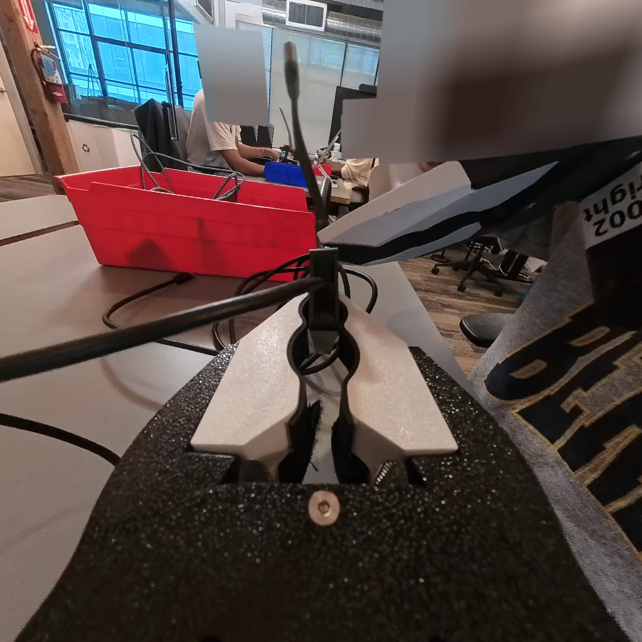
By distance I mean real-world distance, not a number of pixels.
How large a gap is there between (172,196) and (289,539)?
354 mm

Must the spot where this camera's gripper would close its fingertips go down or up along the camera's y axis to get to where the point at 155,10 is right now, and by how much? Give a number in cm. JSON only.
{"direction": "up", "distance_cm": 450.4}

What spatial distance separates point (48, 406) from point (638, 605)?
1.146 feet

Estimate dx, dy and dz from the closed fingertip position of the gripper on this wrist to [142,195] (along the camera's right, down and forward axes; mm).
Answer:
(-201, -126, 150)

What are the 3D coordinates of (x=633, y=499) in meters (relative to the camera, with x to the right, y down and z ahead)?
(0.170, 0.097, 0.146)

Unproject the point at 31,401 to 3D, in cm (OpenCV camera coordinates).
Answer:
(-19.1, 5.3, 17.8)

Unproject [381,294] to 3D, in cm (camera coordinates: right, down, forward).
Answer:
(9.2, -4.0, 40.9)

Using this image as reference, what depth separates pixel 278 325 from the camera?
0.344 ft

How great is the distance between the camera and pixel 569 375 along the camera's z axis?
21.2 centimetres

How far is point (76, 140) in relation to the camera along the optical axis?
3.343 meters

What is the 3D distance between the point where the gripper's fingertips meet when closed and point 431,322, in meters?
0.253

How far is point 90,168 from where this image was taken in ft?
11.457

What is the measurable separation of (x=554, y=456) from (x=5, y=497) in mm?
332

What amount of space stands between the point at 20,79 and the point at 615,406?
4076mm

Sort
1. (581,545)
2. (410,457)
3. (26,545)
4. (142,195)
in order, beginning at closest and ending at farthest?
(410,457)
(26,545)
(581,545)
(142,195)

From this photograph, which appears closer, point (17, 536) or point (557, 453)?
point (17, 536)

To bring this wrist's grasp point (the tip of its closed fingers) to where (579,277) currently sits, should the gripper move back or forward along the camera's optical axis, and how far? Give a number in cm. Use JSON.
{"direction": "forward", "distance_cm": 7.9}

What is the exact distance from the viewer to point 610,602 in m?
0.144

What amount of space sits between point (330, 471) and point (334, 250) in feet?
0.458

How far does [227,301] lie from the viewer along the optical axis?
7.0cm

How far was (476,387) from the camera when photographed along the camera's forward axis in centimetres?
30.4

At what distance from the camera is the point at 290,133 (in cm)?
463.5

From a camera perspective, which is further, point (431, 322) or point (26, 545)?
point (431, 322)

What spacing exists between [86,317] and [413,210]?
305 millimetres

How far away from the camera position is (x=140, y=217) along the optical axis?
31.7 centimetres

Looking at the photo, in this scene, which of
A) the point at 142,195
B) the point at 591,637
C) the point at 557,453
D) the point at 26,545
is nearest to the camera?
the point at 591,637

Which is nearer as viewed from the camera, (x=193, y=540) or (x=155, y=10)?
(x=193, y=540)
